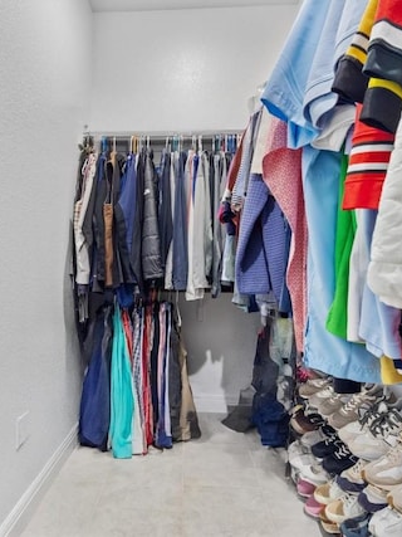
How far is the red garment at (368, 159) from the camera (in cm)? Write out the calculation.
Edges: (363, 109), (347, 210)
Real size parallel to the image plane ~ 16.6 cm
Size in pixels = sqrt((363 - 347)**2 + (210 - 109)**2) = 102 px
Focal length ~ 370 px
Depth = focal length * real size / size in pixels = 370 * 16.6 / 102 = 60.2 cm
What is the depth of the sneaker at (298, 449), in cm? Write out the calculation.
Edges: (287, 455), (310, 450)
Real size parallel to the image plane ~ 11.0 cm
Size in pixels = sqrt((310 - 287)**2 + (455 - 450)**2) = 24 px
Depth = focal length * real size / size in pixels = 370 * 11.0 / 24 = 169.6 cm
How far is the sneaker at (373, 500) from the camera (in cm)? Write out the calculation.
Edges: (357, 498), (387, 498)
Real size parallel to the image plane ~ 9.3 cm
Size in pixels = 387 - 357 = 30 px
Depth = focal length * real size / size in pixels = 370 * 9.3 / 30 = 114.7 cm
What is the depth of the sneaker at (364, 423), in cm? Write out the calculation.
Edges: (340, 439), (386, 403)
Real size parallel to the image plane ~ 21.6 cm
Size in pixels = sqrt((386 - 340)**2 + (439 - 403)**2) = 58 px
Depth = focal length * real size / size in pixels = 370 * 21.6 / 58 = 137.8 cm
